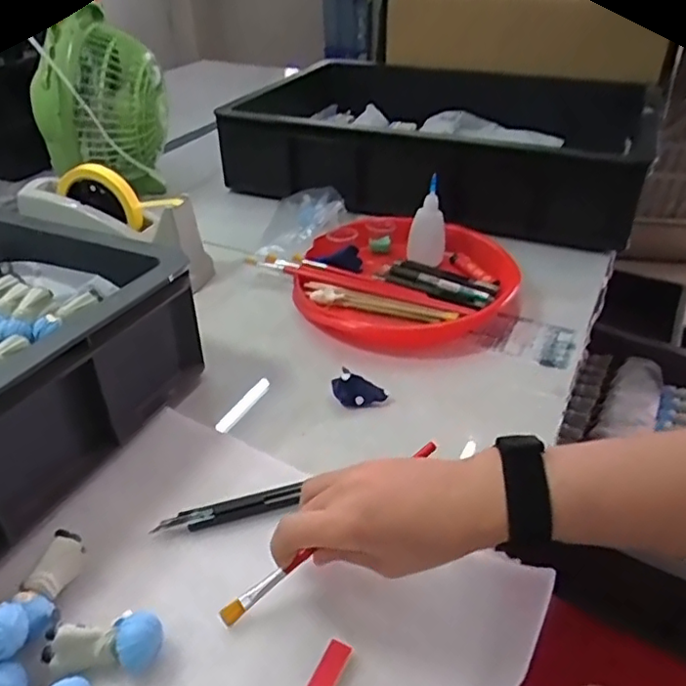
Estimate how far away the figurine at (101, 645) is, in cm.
34.2
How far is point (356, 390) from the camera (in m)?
0.52
